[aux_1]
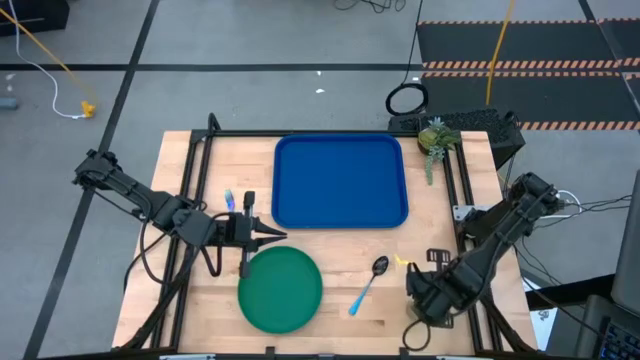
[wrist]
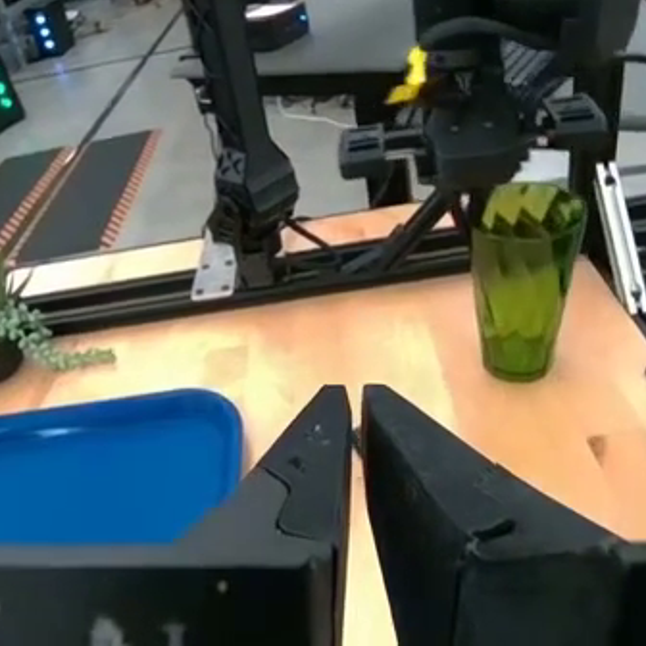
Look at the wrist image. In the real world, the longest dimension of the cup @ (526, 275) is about seventeen centimetres.
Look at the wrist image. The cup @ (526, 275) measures eight centimetres across.
